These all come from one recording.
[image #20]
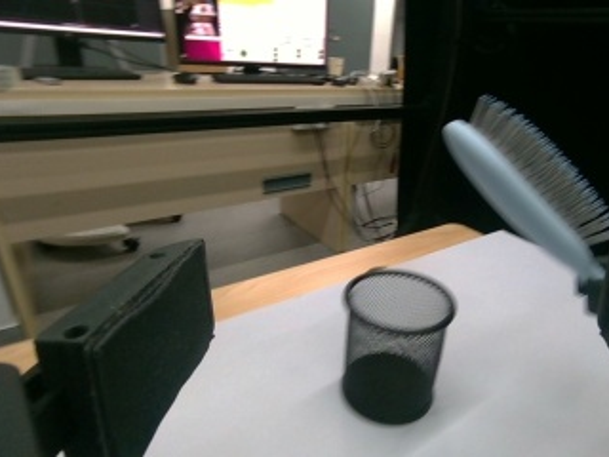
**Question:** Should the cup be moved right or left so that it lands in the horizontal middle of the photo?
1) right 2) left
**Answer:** 2) left

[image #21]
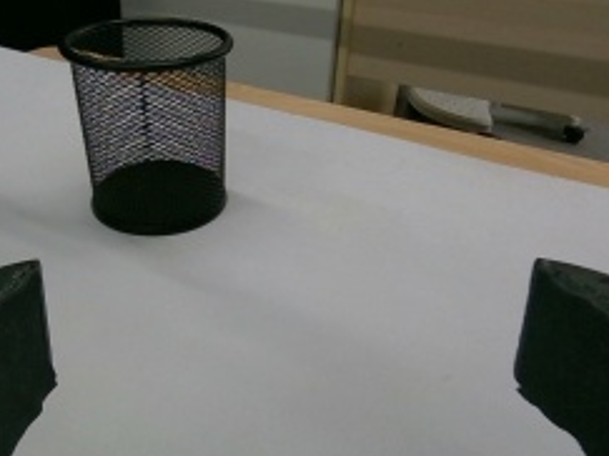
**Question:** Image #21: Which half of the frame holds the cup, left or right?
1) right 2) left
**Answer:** 2) left

